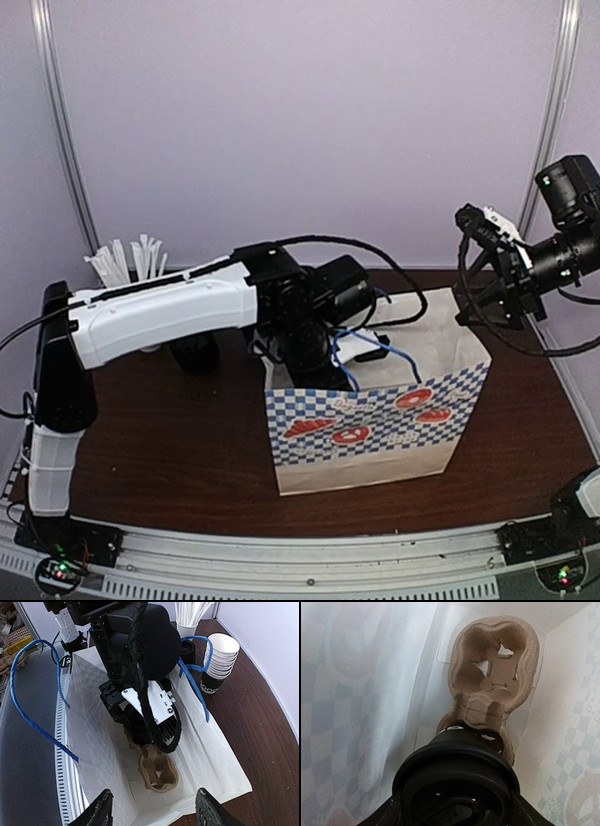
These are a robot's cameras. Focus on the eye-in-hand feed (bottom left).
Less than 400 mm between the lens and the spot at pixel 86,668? yes
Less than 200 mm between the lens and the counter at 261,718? no
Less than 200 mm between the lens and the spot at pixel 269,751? no
